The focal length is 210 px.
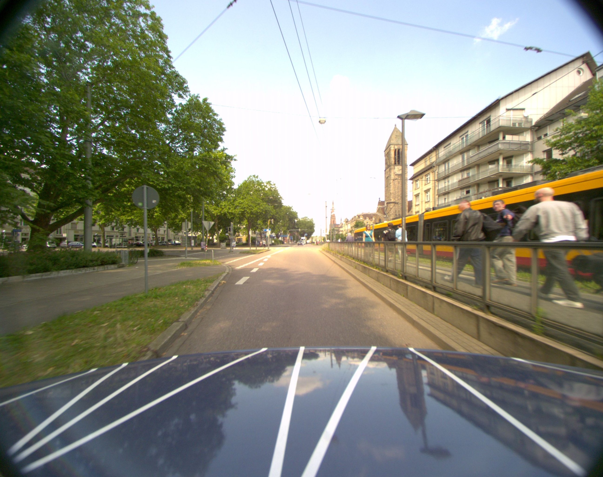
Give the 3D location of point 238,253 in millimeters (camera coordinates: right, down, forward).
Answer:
(-8031, 1520, 26439)

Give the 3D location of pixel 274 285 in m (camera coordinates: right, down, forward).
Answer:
(-1.05, 1.63, 7.76)

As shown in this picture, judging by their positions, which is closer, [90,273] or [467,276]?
[467,276]

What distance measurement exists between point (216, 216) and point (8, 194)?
43.5 m

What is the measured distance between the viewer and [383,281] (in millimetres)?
6173

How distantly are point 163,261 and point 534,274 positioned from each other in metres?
18.9

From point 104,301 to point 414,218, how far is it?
58.0 ft

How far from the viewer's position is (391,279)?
19.9 ft

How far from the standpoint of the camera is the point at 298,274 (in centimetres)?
1042

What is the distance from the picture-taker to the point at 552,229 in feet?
10.0

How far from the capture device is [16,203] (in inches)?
231

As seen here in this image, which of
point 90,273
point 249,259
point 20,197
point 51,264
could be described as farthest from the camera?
point 249,259

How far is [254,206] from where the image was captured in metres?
48.2

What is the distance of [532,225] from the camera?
318 cm

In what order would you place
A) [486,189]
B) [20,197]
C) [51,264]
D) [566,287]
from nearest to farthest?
1. [566,287]
2. [20,197]
3. [51,264]
4. [486,189]

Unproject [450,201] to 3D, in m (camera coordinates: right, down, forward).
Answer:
(24.62, -6.55, 35.24)

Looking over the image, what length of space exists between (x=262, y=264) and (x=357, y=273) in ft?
24.7

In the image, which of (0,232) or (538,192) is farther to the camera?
(538,192)

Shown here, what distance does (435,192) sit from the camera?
39.1 meters

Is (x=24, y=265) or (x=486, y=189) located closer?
(x=24, y=265)

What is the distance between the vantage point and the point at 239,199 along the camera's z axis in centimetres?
5063

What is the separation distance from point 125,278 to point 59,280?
2080mm

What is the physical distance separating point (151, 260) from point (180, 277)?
1141 cm
